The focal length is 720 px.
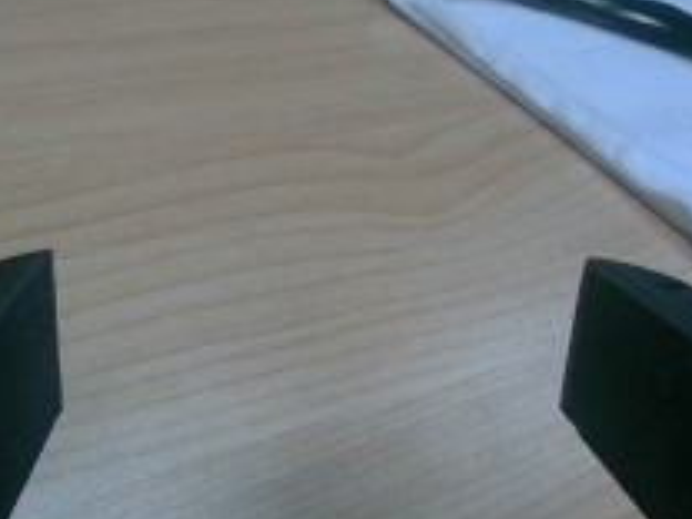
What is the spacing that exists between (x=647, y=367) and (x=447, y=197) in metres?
0.112

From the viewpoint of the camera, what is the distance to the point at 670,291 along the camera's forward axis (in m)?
0.094

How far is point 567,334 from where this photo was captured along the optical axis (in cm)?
16.9

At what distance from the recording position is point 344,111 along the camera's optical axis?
22.1 centimetres

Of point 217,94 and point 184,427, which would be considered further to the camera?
point 217,94

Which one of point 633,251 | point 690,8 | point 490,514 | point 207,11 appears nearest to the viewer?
point 490,514

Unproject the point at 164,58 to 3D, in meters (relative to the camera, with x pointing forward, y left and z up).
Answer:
(0.232, 0.060, 0.067)

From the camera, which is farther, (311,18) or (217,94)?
(311,18)

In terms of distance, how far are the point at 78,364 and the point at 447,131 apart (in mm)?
130

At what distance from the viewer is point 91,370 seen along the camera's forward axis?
0.142 meters

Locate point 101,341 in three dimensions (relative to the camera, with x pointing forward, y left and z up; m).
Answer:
(0.148, 0.052, -0.017)

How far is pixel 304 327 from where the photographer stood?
6.25 inches

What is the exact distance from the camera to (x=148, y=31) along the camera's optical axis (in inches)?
9.57

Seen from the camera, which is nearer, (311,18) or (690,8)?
(311,18)

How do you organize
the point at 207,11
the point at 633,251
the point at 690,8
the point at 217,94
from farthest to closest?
the point at 690,8 → the point at 207,11 → the point at 217,94 → the point at 633,251

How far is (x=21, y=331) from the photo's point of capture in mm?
82

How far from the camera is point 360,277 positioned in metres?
0.172

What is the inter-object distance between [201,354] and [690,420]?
9.4 cm

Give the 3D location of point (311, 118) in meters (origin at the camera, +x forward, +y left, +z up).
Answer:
(0.217, 0.011, 0.043)

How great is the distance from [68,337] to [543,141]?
14.9 centimetres

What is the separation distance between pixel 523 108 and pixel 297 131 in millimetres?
74

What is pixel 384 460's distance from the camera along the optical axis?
0.455ft
